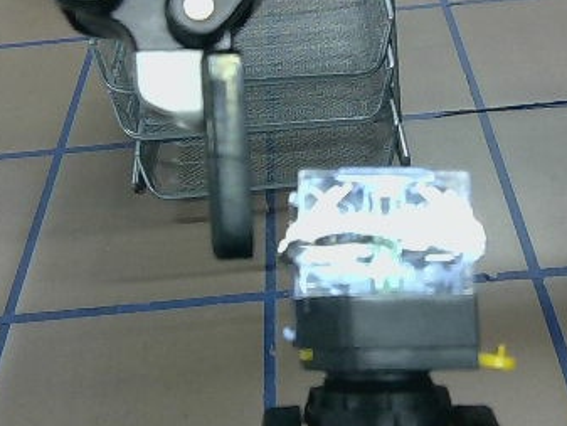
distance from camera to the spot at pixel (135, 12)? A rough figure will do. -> It's about 14 cm away.
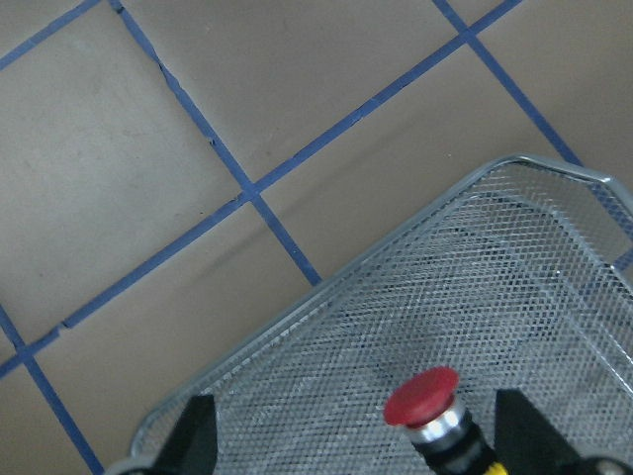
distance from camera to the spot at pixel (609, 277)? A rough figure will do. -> It's about 38 cm away.
